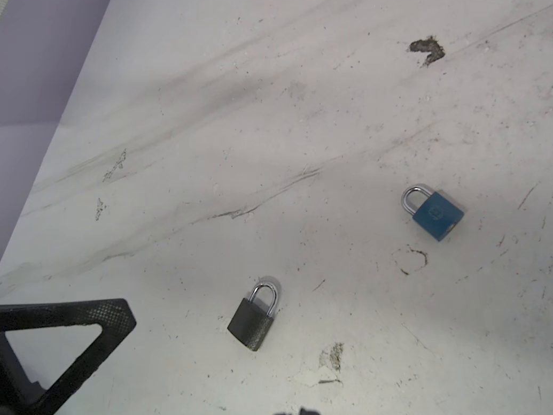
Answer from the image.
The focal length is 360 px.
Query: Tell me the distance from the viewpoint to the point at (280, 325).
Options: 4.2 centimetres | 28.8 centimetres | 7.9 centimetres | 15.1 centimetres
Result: 28.8 centimetres
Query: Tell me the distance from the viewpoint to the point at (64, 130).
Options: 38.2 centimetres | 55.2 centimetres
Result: 55.2 centimetres
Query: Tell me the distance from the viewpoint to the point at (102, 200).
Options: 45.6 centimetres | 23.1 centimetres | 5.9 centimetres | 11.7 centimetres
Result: 45.6 centimetres
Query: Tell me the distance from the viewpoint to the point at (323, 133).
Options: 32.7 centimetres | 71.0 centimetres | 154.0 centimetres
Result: 32.7 centimetres
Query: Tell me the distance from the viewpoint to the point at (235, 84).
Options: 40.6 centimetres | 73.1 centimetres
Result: 40.6 centimetres
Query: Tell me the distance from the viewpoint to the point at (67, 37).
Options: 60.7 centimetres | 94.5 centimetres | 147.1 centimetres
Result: 60.7 centimetres
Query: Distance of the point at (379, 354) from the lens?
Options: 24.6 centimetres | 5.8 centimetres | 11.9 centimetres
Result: 24.6 centimetres
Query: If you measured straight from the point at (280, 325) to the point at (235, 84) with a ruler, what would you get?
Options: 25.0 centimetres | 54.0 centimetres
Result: 25.0 centimetres
